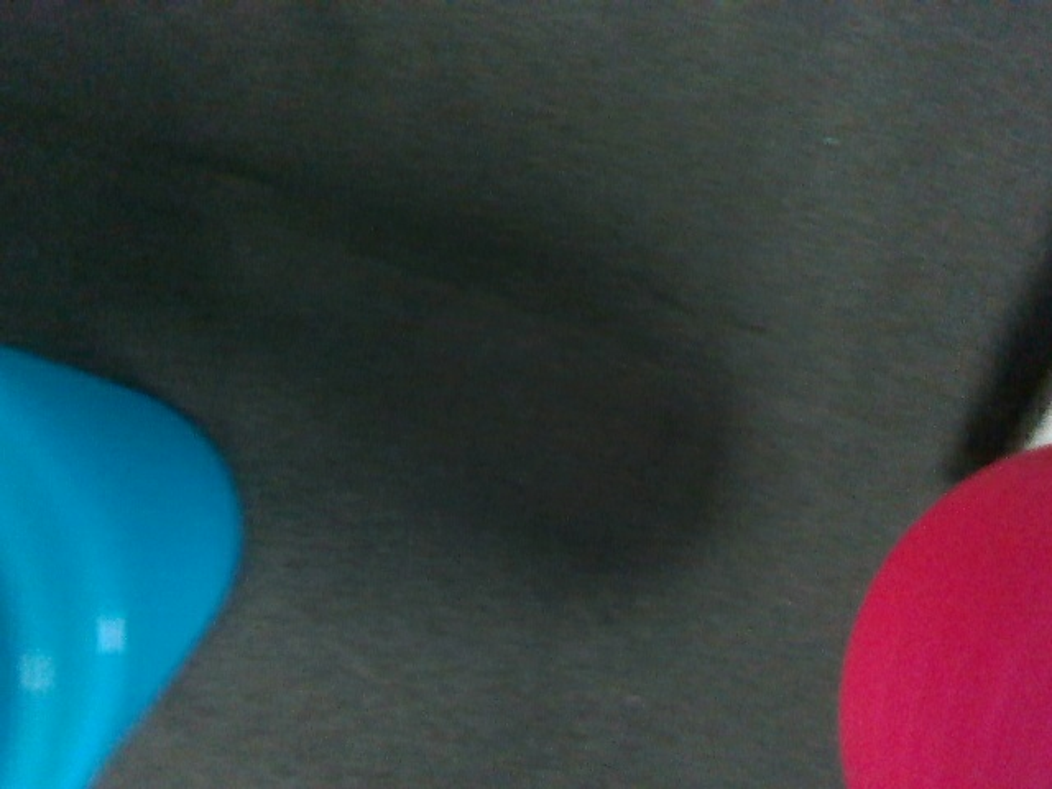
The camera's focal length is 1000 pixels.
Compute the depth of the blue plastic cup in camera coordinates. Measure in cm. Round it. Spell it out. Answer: twelve centimetres
